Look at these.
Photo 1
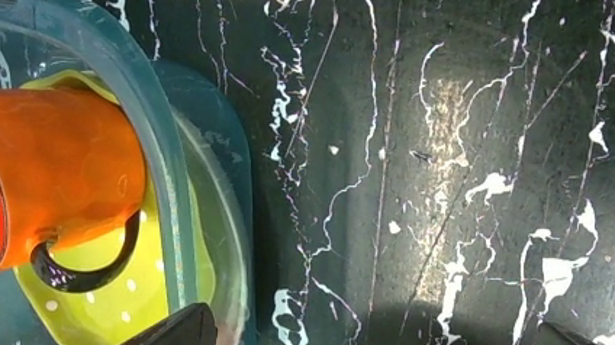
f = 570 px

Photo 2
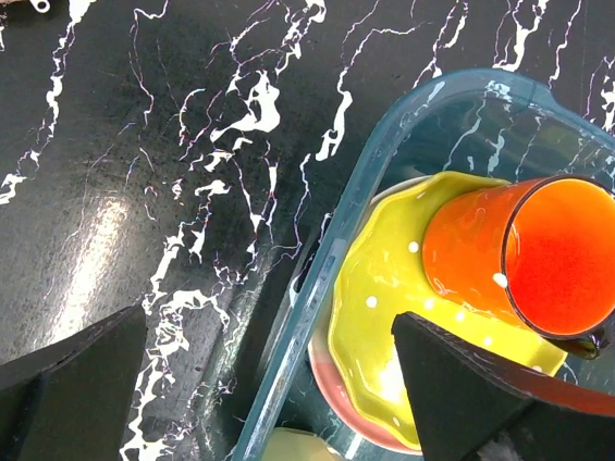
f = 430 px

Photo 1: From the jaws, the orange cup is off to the left as seen in the photo.
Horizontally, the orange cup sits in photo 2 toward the right.
